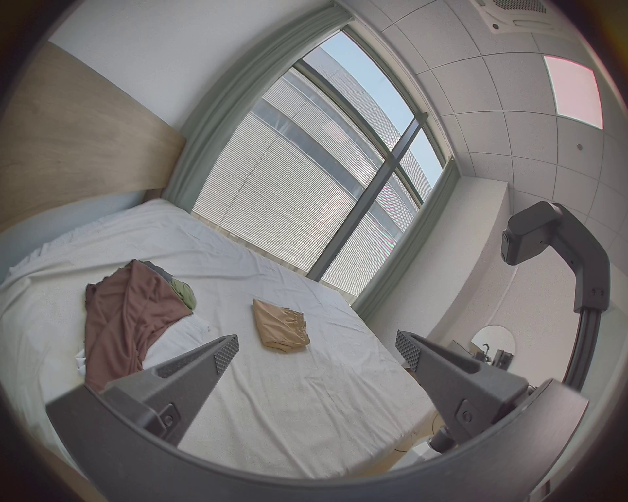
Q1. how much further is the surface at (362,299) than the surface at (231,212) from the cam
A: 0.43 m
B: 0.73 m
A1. B

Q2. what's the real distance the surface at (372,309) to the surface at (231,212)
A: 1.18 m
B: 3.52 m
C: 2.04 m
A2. C

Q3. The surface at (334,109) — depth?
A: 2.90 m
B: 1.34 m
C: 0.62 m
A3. B

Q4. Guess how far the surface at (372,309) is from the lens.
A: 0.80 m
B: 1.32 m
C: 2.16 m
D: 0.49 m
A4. C

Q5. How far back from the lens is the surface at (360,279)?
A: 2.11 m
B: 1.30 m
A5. A

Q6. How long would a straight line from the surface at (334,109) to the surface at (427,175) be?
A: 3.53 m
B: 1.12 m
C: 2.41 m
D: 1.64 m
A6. D

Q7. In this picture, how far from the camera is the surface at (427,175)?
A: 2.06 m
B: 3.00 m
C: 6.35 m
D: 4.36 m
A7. A

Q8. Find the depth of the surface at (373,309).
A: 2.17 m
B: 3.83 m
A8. A

